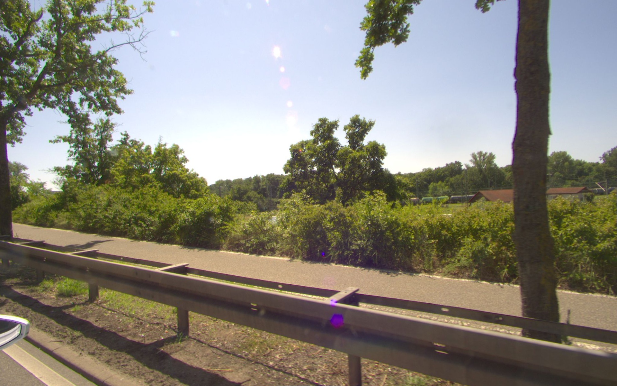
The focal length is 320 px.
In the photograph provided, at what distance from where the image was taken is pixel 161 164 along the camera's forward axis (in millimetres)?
16089

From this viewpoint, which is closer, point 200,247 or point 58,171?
point 200,247

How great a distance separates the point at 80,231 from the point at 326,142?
415 inches

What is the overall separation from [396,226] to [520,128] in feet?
13.2

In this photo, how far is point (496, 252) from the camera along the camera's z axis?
5.09 meters

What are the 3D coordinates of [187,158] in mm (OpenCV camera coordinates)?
(-6994, -2250, 18128)

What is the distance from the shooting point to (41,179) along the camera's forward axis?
29.0m

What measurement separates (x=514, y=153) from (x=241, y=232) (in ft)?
22.1

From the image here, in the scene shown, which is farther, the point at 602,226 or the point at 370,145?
the point at 370,145

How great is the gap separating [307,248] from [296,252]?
27 cm

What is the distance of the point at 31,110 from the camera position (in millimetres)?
9522

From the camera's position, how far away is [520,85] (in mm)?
2285

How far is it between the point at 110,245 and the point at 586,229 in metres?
11.0

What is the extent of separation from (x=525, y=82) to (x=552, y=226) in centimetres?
99

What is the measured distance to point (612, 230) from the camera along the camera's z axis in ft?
14.7

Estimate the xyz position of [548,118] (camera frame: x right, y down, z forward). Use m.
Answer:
(1.65, -0.53, 2.18)

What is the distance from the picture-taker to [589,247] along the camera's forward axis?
14.6ft

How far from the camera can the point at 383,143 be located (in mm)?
12926

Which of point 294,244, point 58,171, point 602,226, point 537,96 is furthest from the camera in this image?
point 58,171

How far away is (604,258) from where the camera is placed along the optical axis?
179 inches

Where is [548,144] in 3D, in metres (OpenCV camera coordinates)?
(1.66, -0.36, 2.19)

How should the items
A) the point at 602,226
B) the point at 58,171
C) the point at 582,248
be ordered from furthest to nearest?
the point at 58,171 → the point at 602,226 → the point at 582,248

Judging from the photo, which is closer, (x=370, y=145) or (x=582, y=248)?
(x=582, y=248)
